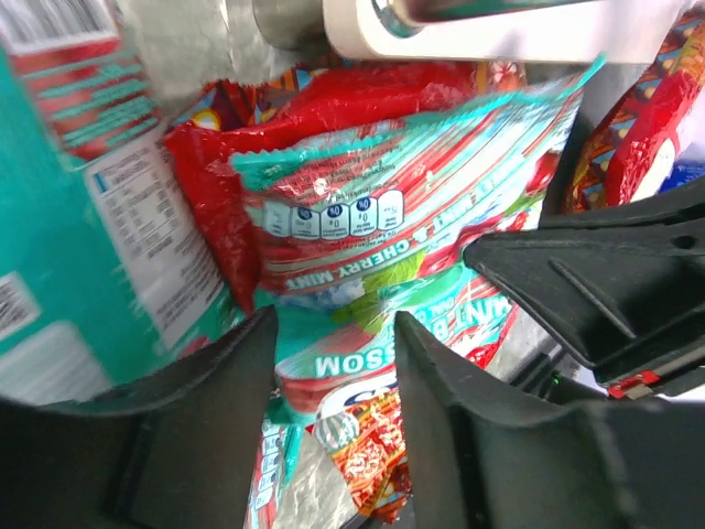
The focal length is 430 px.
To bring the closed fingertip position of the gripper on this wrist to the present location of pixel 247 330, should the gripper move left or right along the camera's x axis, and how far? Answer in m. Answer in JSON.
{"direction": "left", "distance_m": 0.022}

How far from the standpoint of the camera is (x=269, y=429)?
204 millimetres

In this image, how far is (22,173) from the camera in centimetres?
8.9

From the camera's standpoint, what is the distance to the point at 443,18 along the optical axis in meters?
0.12

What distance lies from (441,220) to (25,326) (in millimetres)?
124

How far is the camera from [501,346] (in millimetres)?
414

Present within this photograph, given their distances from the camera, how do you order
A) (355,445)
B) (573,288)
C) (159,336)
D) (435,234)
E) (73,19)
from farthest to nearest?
1. (355,445)
2. (573,288)
3. (435,234)
4. (159,336)
5. (73,19)

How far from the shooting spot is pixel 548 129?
15.5cm

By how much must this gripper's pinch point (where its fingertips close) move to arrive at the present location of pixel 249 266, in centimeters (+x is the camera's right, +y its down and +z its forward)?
(-3.0, -1.8, 0.4)

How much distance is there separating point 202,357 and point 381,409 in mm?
154

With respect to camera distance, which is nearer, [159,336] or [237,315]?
[159,336]

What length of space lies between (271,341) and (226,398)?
0.159ft

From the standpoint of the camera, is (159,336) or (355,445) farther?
(355,445)

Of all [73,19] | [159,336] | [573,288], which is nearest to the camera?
[73,19]

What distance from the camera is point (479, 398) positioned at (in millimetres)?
75

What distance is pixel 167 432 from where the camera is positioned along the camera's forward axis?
63mm

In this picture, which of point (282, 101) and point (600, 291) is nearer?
point (282, 101)

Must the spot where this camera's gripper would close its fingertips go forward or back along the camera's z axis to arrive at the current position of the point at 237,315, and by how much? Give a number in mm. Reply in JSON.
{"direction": "forward", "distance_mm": 21}

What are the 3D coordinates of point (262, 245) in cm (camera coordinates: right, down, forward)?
(-2.9, -0.7, 14.1)

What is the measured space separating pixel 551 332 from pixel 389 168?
11.2cm

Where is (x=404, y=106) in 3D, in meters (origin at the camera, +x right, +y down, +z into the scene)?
(0.019, -0.057, 0.153)

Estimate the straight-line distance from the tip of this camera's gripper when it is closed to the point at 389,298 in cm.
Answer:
2.2

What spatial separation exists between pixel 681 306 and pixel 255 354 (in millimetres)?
163

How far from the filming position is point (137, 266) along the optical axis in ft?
0.39

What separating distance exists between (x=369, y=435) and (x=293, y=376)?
0.09 meters

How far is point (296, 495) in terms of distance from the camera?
25.5 cm

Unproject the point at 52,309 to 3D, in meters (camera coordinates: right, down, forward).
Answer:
(-0.070, 0.010, 0.100)
